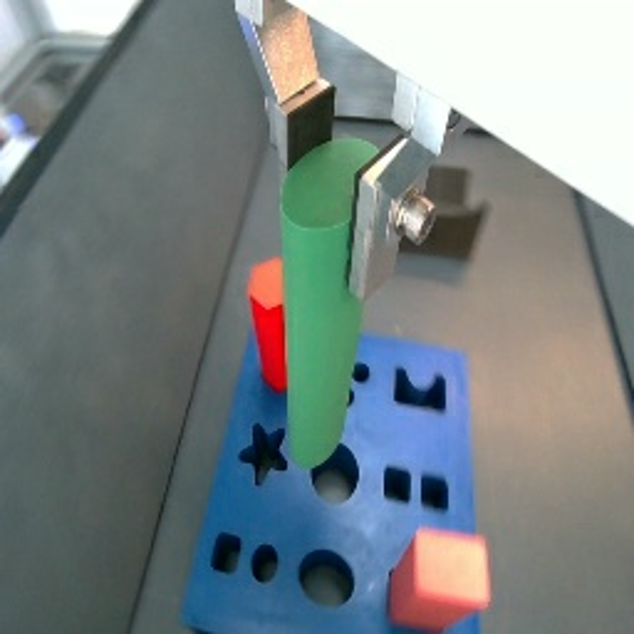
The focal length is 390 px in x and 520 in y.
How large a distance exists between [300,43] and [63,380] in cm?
32.5

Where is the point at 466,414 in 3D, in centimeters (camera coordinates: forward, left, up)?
(37.3, -15.2, -6.9)

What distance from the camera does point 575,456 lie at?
40.1 cm

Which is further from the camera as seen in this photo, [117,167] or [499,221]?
[499,221]

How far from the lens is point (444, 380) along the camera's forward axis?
1.287 feet

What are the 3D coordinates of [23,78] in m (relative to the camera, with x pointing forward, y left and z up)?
(0.845, 0.629, 0.399)

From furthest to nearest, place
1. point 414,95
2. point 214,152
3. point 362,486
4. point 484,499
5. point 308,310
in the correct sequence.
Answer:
point 214,152 → point 484,499 → point 362,486 → point 308,310 → point 414,95

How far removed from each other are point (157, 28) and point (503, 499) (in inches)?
23.91

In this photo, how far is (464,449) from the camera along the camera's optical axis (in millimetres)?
358

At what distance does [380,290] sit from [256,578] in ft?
0.97

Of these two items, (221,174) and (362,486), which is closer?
(362,486)

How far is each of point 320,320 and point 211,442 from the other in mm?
304

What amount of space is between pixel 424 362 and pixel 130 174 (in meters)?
0.36

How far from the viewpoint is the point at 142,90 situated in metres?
0.48

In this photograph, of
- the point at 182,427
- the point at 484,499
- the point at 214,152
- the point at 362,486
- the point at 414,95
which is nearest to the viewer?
the point at 414,95

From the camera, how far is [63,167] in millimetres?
389

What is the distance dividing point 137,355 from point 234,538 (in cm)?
17.4

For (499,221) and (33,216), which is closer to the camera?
(33,216)

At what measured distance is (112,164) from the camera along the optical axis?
16.90 inches

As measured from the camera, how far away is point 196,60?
1.868ft

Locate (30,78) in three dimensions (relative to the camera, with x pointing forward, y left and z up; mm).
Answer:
(863, 626, 407)

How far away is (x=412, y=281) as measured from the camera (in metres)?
0.51

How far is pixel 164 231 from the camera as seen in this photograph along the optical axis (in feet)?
1.51
